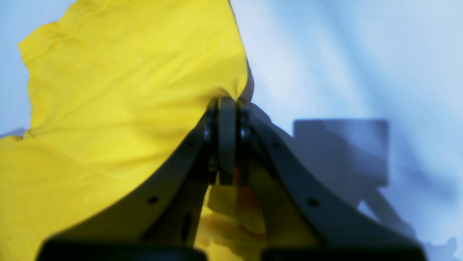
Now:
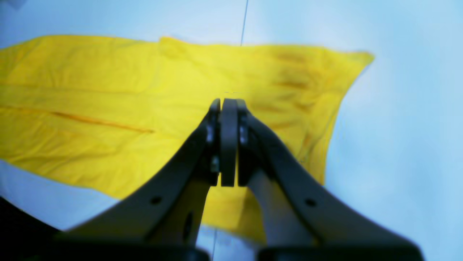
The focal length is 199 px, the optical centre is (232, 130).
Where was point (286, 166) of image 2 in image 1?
on the gripper
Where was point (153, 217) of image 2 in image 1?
on the gripper
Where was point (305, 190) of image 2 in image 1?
on the gripper
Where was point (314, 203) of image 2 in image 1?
on the gripper
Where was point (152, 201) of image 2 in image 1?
on the gripper
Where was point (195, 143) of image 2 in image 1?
on the gripper
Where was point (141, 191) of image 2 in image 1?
on the gripper
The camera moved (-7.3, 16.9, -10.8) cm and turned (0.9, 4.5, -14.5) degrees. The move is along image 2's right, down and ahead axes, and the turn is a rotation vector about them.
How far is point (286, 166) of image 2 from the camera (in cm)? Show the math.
Same point in image 1: it moves with the camera, so can't triangulate
Depth ≈ 7.1 cm
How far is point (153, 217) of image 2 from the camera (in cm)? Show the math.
Same point in image 1: it moves with the camera, so can't triangulate
Depth ≈ 5.1 cm
